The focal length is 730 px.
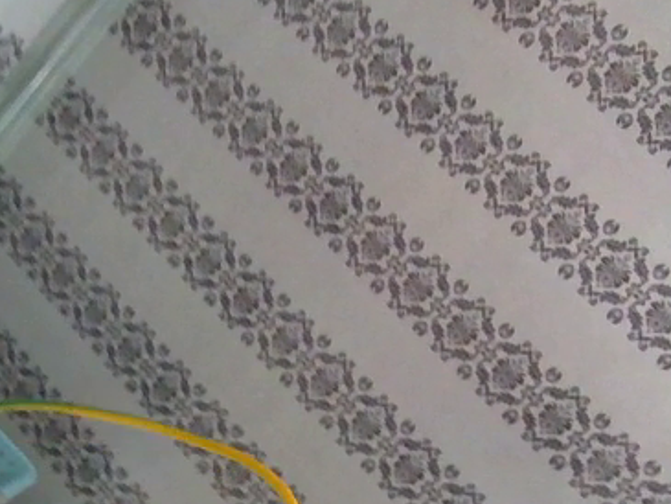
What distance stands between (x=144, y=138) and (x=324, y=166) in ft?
0.683

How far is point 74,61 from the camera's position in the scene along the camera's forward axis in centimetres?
81.7

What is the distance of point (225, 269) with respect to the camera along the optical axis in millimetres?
763

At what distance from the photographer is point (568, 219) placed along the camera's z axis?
2.261 feet

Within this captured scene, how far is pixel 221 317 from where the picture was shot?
29.93 inches

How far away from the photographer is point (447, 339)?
27.81 inches

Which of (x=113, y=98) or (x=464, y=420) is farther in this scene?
(x=113, y=98)

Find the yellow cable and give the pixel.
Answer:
[92, 412]

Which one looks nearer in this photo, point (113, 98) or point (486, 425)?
point (486, 425)

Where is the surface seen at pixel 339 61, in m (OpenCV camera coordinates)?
(0.003, -0.193, 0.753)

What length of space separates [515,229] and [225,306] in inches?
11.97

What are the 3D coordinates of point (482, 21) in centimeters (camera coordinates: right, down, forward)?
(14.1, -22.2, 72.1)

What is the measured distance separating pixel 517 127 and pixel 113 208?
1.430 ft

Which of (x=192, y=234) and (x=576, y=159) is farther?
(x=192, y=234)

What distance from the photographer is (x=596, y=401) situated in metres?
0.672

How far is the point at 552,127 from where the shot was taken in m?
0.699

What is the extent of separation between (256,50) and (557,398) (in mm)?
464

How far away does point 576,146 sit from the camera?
27.27 inches
